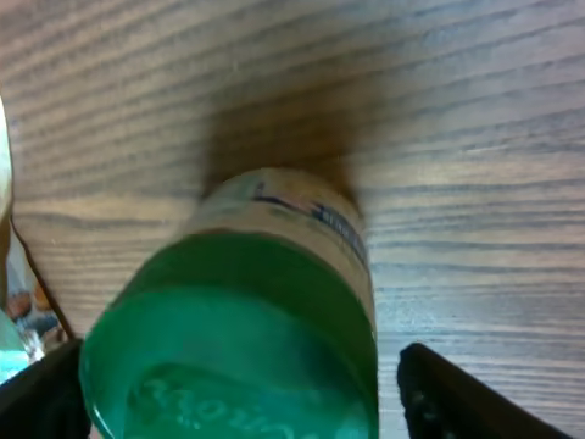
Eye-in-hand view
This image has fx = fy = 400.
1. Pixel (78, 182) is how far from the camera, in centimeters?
Approximately 16.0 centimeters.
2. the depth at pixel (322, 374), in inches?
The depth is 2.7 inches.
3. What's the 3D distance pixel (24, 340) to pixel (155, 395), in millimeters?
My estimate is 133 millimeters.
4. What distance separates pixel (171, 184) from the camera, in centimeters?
About 15.5 centimeters.
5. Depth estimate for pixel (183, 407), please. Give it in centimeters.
Looks like 6.6 centimeters.
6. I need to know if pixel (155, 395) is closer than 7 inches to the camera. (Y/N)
Y
